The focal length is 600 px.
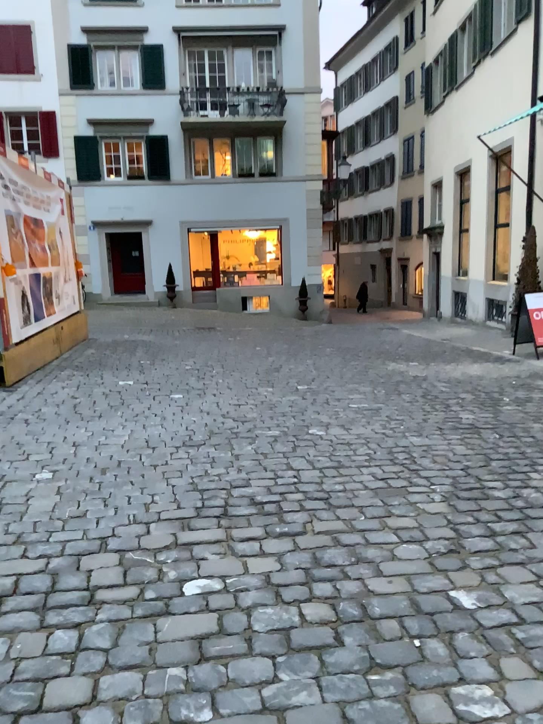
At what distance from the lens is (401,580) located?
2400 millimetres

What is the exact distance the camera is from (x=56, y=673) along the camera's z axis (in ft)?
6.11

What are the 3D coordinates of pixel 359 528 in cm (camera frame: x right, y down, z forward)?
(42, 84, 287)

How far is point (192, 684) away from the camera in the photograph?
1828 millimetres

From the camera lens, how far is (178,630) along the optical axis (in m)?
2.07

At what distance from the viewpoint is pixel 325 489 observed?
3379mm

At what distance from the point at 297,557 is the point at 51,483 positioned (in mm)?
1621

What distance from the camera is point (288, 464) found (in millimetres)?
3793

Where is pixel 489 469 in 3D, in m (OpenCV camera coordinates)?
(1.35, 0.71, 3.69)

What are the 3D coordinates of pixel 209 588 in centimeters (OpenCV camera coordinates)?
(-24, 91, 234)

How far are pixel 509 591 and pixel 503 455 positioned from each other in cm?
176

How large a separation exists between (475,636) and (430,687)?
32cm

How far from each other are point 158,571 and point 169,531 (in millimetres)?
367

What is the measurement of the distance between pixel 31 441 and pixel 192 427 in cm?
115

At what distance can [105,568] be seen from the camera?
2484 mm

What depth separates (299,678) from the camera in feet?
6.07

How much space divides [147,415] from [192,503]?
1856mm

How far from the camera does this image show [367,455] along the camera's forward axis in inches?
157
